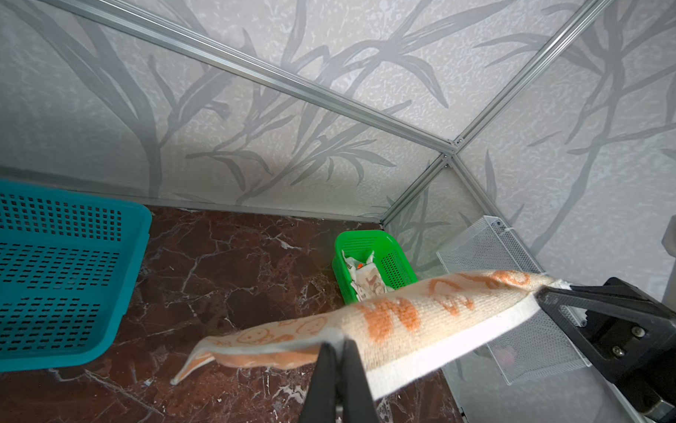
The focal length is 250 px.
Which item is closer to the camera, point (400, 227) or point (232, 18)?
point (232, 18)

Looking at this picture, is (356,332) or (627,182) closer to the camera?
(356,332)

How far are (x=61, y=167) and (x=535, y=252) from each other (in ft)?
3.661

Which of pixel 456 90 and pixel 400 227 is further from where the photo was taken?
pixel 400 227

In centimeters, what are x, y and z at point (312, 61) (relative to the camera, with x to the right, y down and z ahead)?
(-5.1, -28.8, 51.6)

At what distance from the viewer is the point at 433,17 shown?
0.517m

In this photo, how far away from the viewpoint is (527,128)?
682mm

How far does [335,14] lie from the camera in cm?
46.2

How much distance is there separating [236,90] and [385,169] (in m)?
0.510

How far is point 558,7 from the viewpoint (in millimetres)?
580

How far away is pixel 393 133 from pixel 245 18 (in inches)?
17.29

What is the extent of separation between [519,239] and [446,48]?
1.652 feet

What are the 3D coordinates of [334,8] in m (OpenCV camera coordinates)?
(-0.006, -0.343, 0.455)

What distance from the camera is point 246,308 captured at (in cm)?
58.6

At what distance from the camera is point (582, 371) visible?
56.5 cm

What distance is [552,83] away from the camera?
0.641m

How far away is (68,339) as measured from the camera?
418mm
